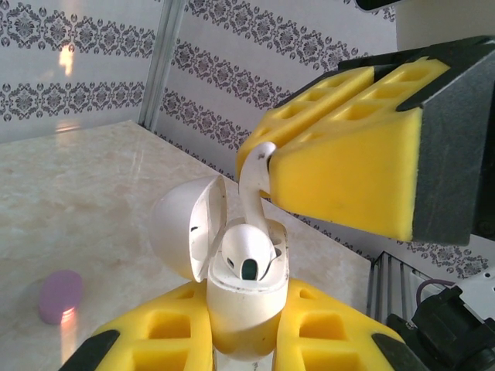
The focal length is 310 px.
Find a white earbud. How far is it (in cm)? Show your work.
Pixel: (246, 246)
Edges: (222, 239), (269, 263)
Apparent size = √((269 - 222)² + (263 - 239)²) = 53 px
Real size ≈ 1.3 cm
Depth = focal length × real size / apparent size = 310 × 1.3 / 53 = 7.6 cm
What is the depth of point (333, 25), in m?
0.626
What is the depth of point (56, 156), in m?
0.577
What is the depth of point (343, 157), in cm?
7.6
